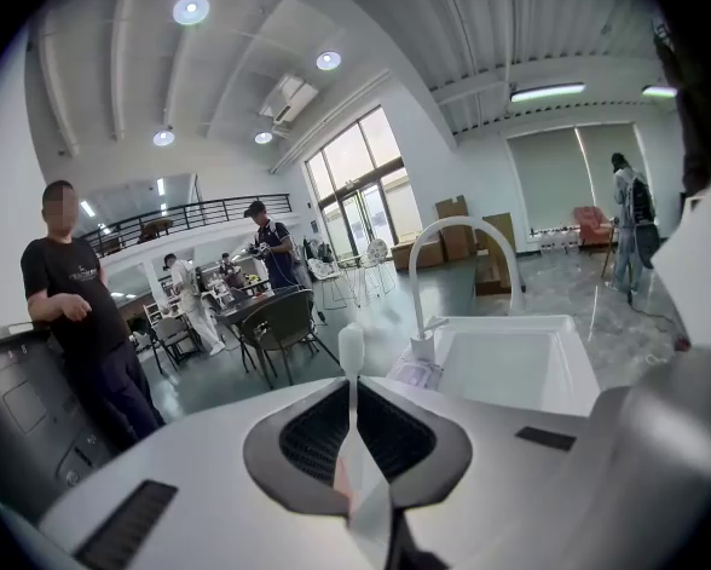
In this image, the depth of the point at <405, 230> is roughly 16.1 ft.
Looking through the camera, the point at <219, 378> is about 5.2 ft away.
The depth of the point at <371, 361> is 4.5 ft.
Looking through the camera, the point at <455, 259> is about 11.7 ft away.
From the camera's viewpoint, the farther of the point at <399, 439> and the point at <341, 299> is the point at <341, 299>.
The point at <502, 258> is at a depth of 10.8 ft.
